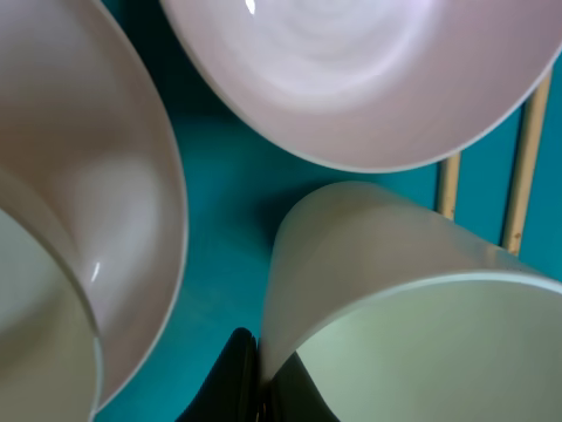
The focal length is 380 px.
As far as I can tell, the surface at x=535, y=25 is eleven centimetres from the camera.
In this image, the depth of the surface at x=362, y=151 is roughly eleven centimetres.
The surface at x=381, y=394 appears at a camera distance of thirteen centimetres.
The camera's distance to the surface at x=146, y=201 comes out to thirteen centimetres.
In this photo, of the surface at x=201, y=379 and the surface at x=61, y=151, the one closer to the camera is the surface at x=61, y=151.
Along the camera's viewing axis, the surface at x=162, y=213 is thirteen centimetres out.
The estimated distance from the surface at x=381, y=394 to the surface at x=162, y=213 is ten centimetres.
